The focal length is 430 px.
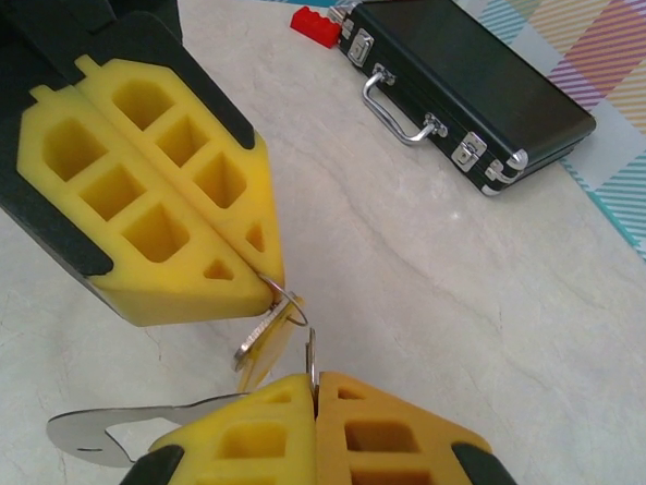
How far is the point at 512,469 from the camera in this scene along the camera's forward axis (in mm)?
317

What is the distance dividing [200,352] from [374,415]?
0.242 m

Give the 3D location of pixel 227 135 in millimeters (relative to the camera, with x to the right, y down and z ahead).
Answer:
(-22, -25, 99)

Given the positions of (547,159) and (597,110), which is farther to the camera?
(597,110)

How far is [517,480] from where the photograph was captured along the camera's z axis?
31.4 cm

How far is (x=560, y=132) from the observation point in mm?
501

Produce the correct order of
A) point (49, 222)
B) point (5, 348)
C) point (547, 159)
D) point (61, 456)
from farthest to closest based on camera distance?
point (547, 159), point (5, 348), point (61, 456), point (49, 222)

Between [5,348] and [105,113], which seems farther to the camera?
[5,348]

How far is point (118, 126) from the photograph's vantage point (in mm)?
89

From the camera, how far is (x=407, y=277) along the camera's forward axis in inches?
15.37

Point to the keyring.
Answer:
(293,301)

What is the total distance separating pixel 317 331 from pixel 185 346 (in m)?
0.098

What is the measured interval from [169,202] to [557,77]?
692 millimetres

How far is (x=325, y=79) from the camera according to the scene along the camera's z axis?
53.2 cm

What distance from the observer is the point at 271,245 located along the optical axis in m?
0.100

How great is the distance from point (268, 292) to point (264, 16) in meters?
0.573

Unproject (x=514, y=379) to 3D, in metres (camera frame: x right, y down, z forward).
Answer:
(0.160, 0.115, 0.363)

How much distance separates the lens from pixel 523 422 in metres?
0.343

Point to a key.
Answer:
[257,346]
